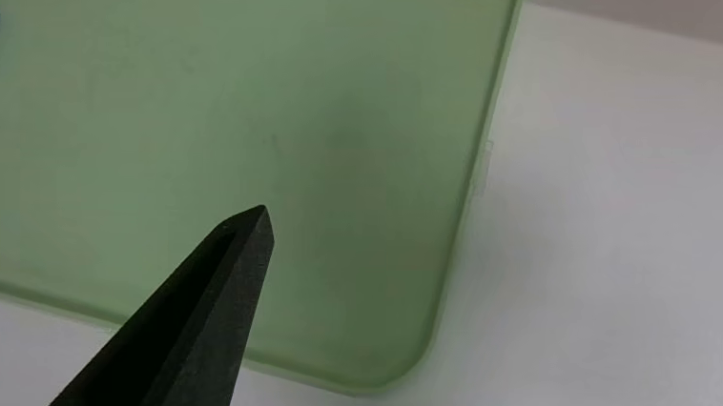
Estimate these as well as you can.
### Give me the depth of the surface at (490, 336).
11.6 inches.

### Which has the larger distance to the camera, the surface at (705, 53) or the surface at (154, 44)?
It would be the surface at (154, 44).

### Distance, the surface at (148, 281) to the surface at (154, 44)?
~5.3 inches

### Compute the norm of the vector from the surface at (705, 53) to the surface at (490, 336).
I'd say 7.5 inches.

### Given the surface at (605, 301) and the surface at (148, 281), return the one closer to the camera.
The surface at (605, 301), I think.

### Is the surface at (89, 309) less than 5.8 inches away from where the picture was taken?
No.

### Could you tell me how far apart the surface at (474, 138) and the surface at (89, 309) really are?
Straight line: 8.5 inches.

